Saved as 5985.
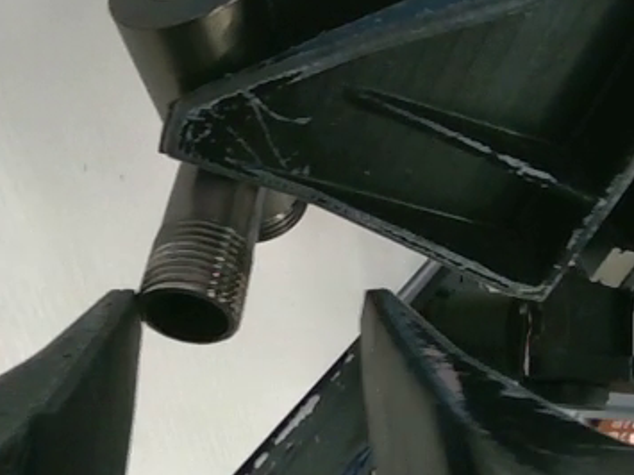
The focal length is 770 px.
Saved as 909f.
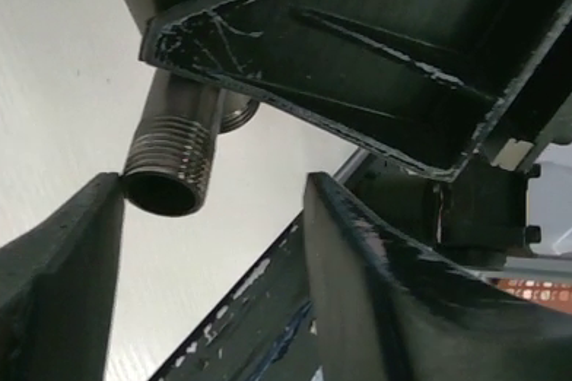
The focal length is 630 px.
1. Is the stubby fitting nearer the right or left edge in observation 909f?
Left
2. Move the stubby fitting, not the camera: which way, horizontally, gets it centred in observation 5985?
Right
